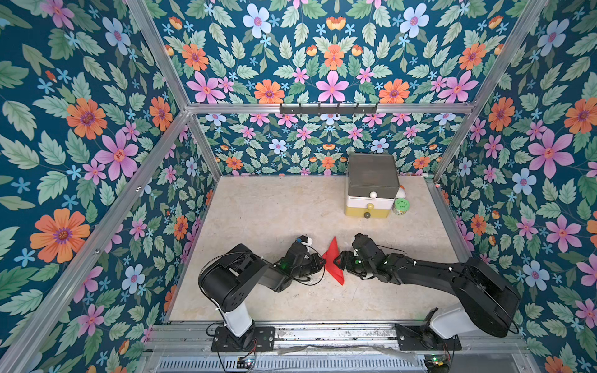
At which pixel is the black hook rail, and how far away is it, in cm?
(300, 109), 94.6 cm
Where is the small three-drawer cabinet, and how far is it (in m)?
(372, 183), 0.918 m
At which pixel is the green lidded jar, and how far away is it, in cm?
(401, 206), 104.5 cm
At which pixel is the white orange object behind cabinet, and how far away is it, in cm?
(401, 193), 109.5 cm
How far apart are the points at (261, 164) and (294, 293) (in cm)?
67.5
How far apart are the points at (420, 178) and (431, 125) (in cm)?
30.5
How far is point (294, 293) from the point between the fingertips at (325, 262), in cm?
17.0
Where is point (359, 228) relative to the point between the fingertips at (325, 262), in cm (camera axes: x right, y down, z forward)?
15.9, -12.3, 10.5
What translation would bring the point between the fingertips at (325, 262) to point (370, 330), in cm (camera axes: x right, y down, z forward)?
14.7, 19.0, -14.9
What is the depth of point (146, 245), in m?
0.767
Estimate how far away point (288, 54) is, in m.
0.801
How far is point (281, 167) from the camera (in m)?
1.225
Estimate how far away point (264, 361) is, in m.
0.717
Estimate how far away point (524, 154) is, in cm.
74.7
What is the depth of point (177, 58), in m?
0.814
